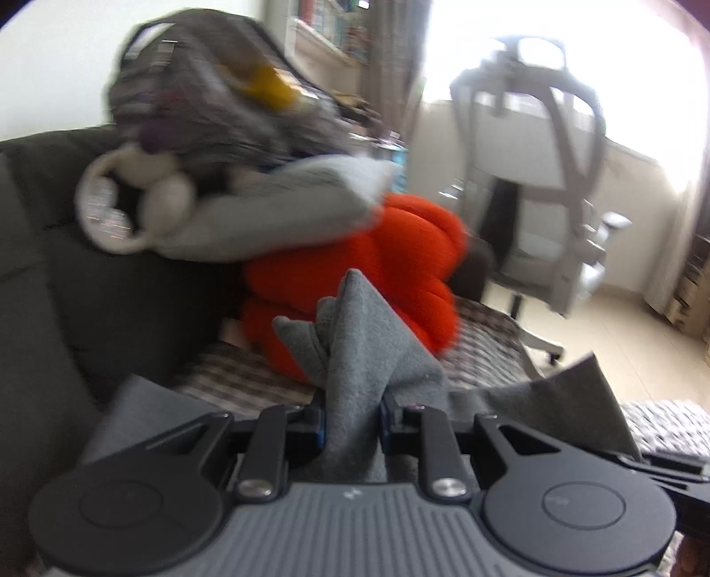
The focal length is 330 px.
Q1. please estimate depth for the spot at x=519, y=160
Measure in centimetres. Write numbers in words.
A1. Seventy-three centimetres

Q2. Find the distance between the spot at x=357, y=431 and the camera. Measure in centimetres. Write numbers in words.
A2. Twelve centimetres

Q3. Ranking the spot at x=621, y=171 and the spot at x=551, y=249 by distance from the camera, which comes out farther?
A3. The spot at x=621, y=171

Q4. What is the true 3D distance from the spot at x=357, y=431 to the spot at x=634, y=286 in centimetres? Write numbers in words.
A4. Two hundred seventy-nine centimetres

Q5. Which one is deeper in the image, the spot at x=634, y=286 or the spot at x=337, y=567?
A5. The spot at x=634, y=286

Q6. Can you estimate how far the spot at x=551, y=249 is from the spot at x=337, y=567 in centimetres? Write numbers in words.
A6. Ninety-four centimetres

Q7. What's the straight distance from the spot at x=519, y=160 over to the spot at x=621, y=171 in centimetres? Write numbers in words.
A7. One hundred seventy-seven centimetres

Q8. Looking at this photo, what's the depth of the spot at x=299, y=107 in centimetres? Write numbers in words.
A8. Forty centimetres

